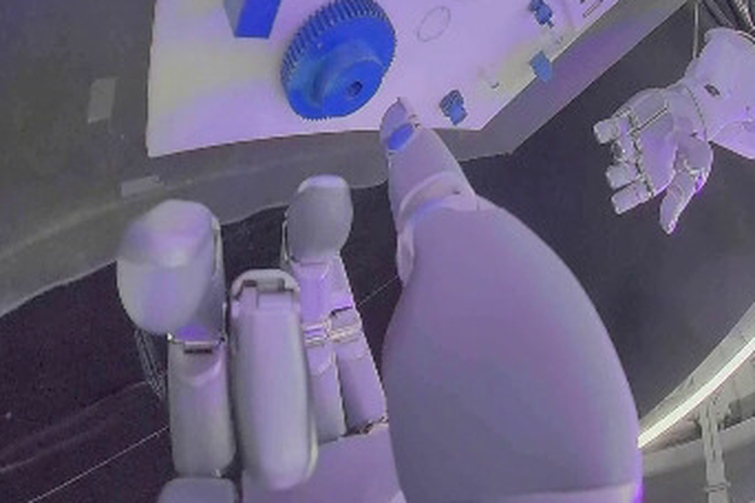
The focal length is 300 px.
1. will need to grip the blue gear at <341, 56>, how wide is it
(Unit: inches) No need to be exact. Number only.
2
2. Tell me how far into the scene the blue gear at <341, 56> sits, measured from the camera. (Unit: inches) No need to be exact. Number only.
5
